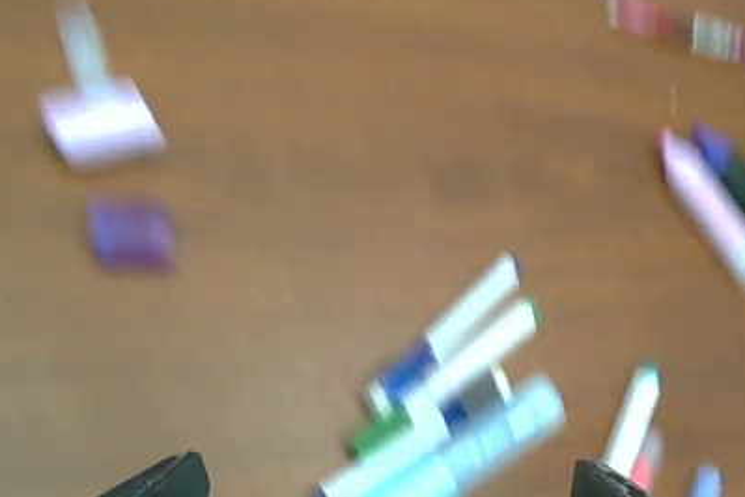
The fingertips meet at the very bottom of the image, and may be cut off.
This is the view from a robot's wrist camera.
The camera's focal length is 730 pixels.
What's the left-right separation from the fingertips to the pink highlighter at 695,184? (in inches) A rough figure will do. About 7 inches right.
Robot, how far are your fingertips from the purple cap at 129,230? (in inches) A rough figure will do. I estimate 8 inches.
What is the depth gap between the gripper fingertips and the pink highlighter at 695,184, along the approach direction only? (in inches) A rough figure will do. Approx. 11 inches.
